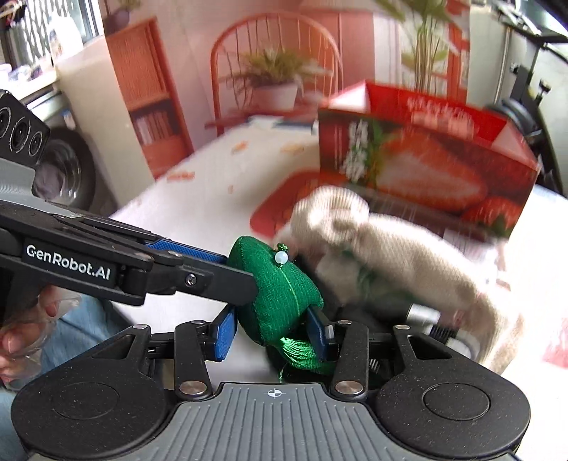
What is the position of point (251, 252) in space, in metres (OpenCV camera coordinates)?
(-0.012, 0.003, 0.165)

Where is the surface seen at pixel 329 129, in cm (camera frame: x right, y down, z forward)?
(8.1, -16.4, 33.9)

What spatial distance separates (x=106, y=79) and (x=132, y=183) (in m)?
0.653

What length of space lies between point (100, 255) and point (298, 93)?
33.60 inches

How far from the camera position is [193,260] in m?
0.122

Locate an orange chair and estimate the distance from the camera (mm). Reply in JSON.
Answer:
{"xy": [216, 70], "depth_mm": 691}

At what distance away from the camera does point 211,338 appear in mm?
95

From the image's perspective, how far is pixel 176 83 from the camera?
708 millimetres

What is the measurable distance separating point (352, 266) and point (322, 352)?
16.0 cm

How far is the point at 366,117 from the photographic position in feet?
0.960

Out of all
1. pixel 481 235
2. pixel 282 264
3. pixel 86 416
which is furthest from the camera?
pixel 481 235

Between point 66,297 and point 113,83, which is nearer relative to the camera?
point 66,297

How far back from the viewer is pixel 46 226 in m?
0.068

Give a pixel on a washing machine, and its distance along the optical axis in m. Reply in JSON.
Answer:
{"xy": [67, 174], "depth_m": 1.015}

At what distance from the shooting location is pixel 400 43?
580 millimetres

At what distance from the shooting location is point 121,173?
4.216ft

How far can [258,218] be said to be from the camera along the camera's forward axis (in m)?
0.372

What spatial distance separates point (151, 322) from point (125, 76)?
854mm

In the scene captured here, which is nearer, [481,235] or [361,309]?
[361,309]

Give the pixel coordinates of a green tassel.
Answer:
(305, 353)
